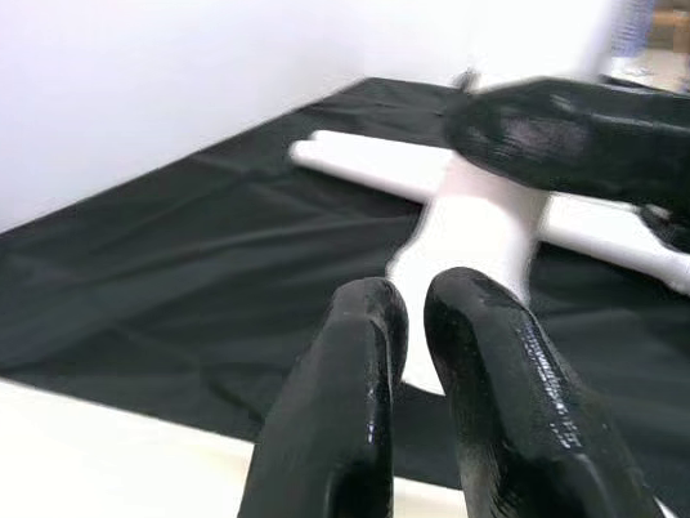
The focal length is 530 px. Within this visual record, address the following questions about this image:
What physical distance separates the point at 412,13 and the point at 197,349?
2.226ft

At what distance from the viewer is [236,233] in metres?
0.452

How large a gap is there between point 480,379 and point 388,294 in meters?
0.030

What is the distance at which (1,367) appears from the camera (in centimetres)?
33.2

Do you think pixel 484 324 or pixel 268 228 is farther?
pixel 268 228

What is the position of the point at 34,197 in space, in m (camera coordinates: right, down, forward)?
(-0.256, -0.050, 0.443)

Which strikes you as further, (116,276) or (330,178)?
(330,178)

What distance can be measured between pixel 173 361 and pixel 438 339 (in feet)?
0.882

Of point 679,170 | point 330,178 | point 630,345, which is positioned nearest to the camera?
point 679,170

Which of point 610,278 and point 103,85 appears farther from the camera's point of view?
point 103,85

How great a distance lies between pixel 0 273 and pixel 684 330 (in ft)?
1.615

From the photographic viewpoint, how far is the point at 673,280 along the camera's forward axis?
33.2 cm

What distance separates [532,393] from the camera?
0.060 metres

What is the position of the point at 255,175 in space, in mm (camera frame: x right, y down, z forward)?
(-91, -85, 544)

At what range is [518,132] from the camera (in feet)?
0.431

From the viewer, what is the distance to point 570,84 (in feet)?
0.418

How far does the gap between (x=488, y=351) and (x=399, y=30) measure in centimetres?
83.1

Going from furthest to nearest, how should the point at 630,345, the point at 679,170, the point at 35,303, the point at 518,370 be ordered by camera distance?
the point at 35,303 → the point at 630,345 → the point at 679,170 → the point at 518,370

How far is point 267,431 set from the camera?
6.4cm

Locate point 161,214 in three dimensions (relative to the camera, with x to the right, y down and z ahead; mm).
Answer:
(-169, -41, 495)

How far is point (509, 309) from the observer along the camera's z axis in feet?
0.246

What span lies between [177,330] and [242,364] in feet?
0.203

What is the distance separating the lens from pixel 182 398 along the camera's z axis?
295 millimetres
